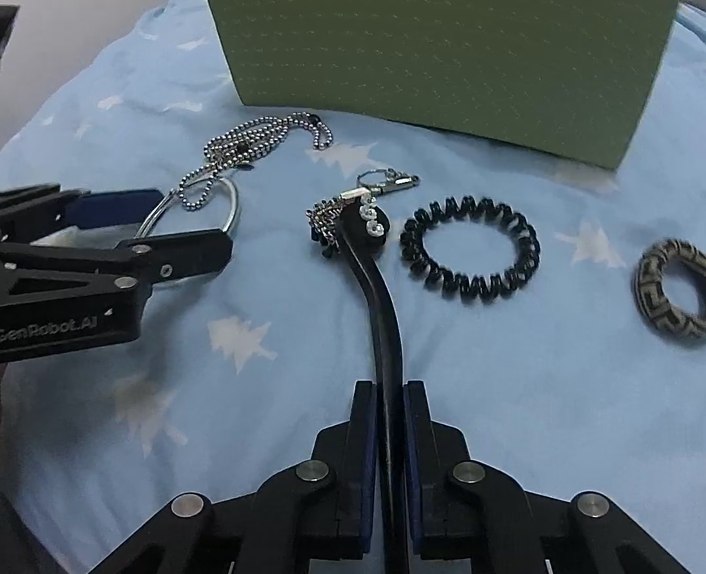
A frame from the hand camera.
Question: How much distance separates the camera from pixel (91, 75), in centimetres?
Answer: I'd say 40.3 centimeters.

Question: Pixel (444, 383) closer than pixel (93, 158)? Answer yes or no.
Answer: Yes

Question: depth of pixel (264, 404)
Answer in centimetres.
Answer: 13.3 centimeters.

